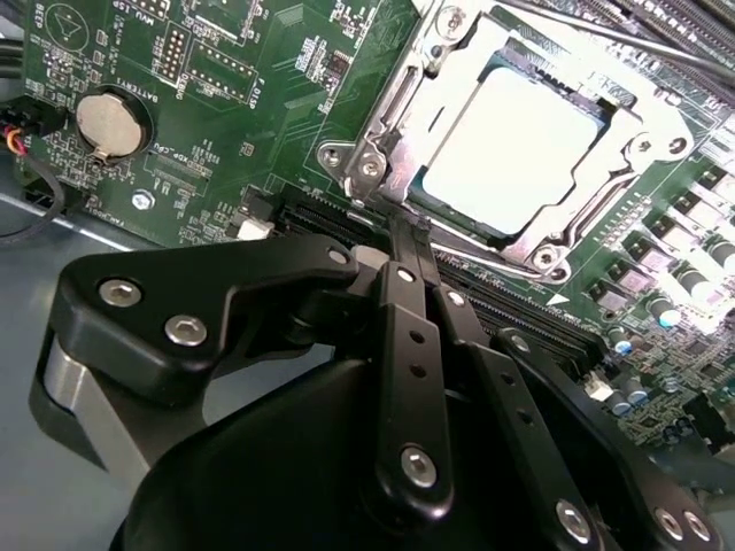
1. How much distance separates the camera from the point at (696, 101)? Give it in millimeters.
134 mm.
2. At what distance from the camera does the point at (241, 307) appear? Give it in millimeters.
89 mm.
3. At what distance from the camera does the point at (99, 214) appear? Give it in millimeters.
165 mm.
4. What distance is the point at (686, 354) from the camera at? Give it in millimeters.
189 mm.
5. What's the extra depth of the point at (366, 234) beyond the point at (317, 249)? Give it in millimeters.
51 mm.
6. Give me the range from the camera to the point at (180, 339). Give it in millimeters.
69 mm.
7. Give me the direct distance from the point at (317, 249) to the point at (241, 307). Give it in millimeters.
28 mm.
